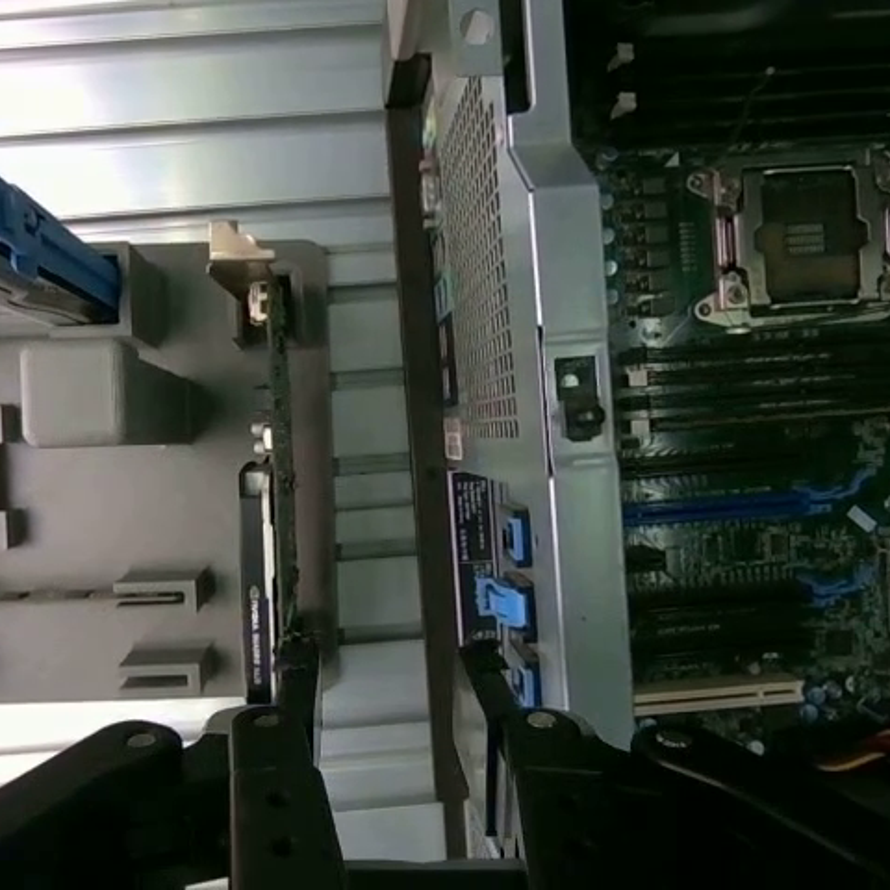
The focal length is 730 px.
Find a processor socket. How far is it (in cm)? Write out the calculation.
Position in the image: (809, 251)
Edge pixels: (798, 157), (808, 324)
Size in pixels = sqrt((808 - 798)^2 + (324 - 157)^2) = 167 px
True size ≈ 7.3 cm
Depth = focal length * true size / size in pixels = 730 * 7.3 / 167 = 31.9 cm
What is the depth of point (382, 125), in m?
0.332
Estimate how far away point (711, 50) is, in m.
0.313
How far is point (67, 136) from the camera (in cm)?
33.4
